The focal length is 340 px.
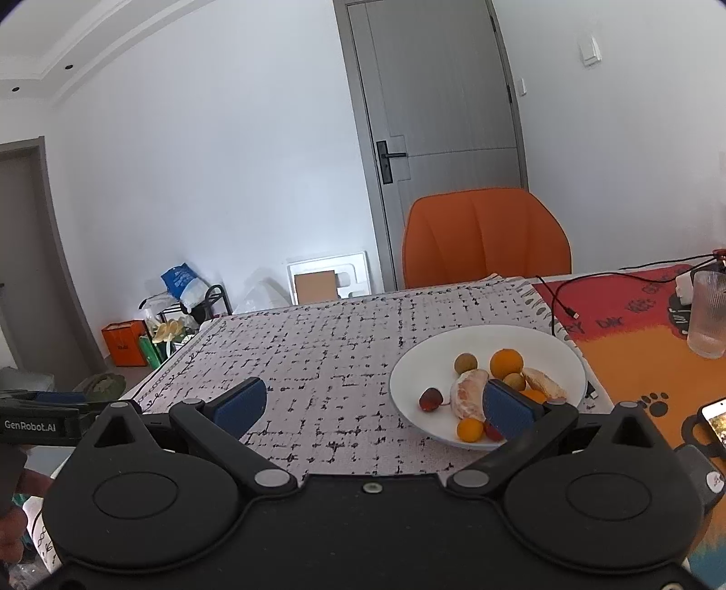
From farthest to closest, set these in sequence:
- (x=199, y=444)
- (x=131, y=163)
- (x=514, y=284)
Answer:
(x=131, y=163) > (x=514, y=284) > (x=199, y=444)

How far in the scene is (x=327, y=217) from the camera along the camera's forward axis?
182.8 centimetres

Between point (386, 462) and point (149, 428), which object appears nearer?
point (149, 428)

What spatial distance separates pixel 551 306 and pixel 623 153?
0.731 m

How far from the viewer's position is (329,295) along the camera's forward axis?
1916mm

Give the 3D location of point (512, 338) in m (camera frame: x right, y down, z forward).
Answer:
(0.171, 0.047, 0.391)

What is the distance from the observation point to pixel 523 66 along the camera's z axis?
1252 millimetres

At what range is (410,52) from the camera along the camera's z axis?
1451 millimetres

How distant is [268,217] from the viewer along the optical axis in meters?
1.847

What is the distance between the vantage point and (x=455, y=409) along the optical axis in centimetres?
31.3

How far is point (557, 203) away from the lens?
136.0cm

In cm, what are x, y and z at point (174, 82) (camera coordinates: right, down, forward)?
(-124.8, -136.5, 152.5)

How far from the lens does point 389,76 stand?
4.970 ft

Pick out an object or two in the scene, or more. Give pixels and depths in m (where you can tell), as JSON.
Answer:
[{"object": "ribbed glass", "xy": [708, 318]}, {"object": "phone", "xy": [715, 425]}, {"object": "dark red fruit", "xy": [430, 400], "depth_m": 0.329}, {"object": "black cable", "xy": [569, 311]}]

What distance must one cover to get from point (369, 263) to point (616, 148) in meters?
1.399

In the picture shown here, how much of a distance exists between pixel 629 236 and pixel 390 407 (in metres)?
0.997

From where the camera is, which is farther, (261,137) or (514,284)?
(261,137)

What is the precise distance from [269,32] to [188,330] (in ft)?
5.981
